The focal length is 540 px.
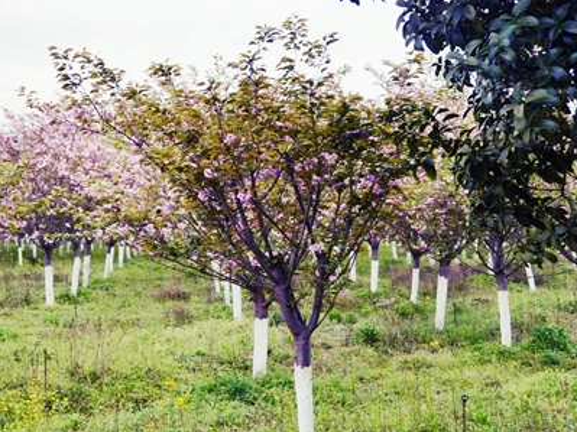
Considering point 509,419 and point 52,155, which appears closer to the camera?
point 509,419

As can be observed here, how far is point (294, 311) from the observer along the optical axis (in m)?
7.51

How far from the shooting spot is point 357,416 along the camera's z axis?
927 centimetres

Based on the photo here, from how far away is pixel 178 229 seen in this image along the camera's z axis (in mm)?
8726

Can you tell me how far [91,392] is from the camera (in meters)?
11.1

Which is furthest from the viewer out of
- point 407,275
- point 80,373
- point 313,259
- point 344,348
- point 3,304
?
point 407,275

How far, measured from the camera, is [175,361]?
13.3 metres

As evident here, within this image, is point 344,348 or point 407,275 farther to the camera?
point 407,275

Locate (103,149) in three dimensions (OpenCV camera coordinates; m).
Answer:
(-8.16, -2.99, 24.50)

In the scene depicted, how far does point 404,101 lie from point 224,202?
8.50 ft

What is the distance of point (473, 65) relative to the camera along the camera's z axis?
11.7ft

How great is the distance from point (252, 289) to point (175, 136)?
13.2 ft

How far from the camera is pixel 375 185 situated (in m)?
7.03

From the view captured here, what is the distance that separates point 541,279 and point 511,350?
47.6ft

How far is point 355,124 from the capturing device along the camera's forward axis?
6466 millimetres

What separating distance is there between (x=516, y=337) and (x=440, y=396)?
19.6 feet

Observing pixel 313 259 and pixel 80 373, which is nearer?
pixel 313 259

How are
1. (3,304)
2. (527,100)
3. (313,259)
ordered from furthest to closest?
(3,304) → (313,259) → (527,100)

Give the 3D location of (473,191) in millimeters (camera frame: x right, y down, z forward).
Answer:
(1831, -243, 5204)

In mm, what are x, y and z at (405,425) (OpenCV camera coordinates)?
(1869, 3312, 8639)

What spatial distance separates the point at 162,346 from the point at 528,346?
950cm

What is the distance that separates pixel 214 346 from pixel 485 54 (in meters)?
12.4

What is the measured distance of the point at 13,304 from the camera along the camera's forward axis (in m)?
21.3
